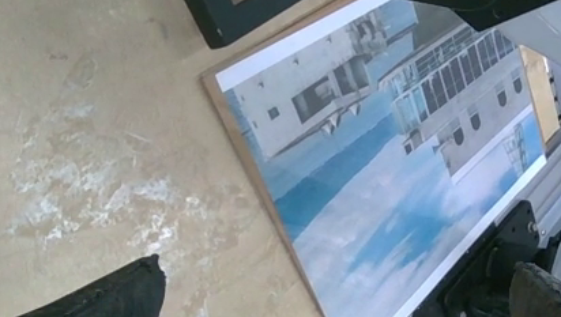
Query: What's the depth of the spot at pixel (98, 165) in this frame (mm)? Format: JSON
Result: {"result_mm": 393}
Query: I want to know how far the spot at pixel (356, 17) is from the camera. In mm, please. Format: JSON
Result: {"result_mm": 517}
Query: Is the gap between the camera and the spot at pixel (482, 212) smaller than 1400 mm? Format: JSON
Result: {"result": true}
Query: Is the spot at pixel (537, 204) at a shallower depth than the spot at pixel (283, 270)? Format: JSON
Result: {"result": false}
Query: If you measured straight from the spot at pixel (307, 60) to the spot at pixel (537, 204) with a ruler, what would you get (mm)? Format: JSON
Result: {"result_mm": 424}
